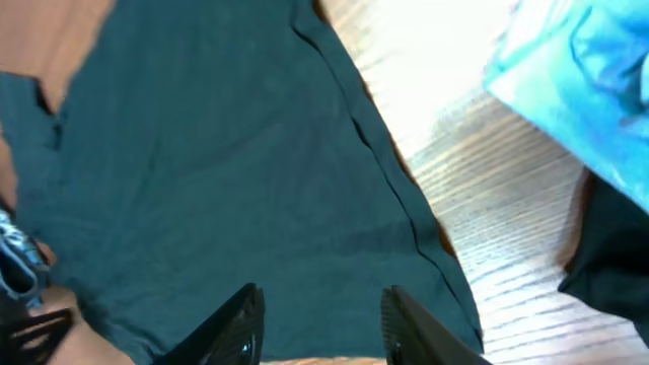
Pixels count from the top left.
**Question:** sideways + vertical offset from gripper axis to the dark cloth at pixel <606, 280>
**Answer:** right 14.8 cm, then down 4.6 cm

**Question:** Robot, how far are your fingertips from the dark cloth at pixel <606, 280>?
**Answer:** 16.7 cm

